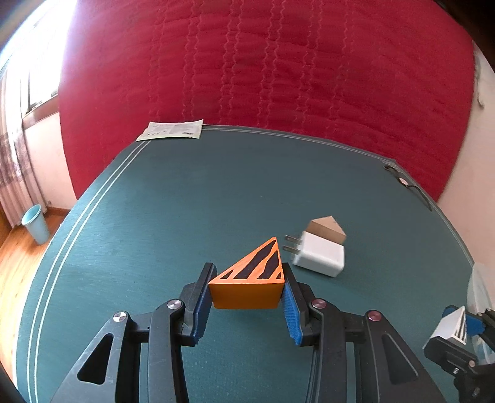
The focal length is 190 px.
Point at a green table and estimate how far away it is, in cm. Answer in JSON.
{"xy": [186, 201], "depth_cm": 21.7}
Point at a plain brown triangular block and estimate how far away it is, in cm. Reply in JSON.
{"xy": [328, 229], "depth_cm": 16.9}
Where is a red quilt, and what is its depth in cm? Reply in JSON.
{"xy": [263, 62], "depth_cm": 35.7}
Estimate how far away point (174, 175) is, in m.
0.255
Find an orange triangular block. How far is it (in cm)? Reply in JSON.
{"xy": [247, 291], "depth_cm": 9.9}
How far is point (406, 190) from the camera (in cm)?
34.3
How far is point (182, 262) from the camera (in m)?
0.158
